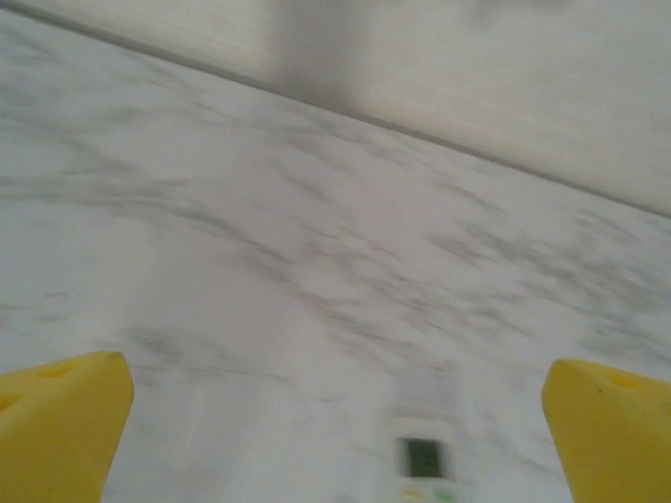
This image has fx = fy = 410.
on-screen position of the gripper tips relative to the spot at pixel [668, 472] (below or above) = Above.
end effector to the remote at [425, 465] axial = 5.1in.
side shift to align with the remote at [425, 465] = Right by 2.7in.
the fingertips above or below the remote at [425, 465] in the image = Above.
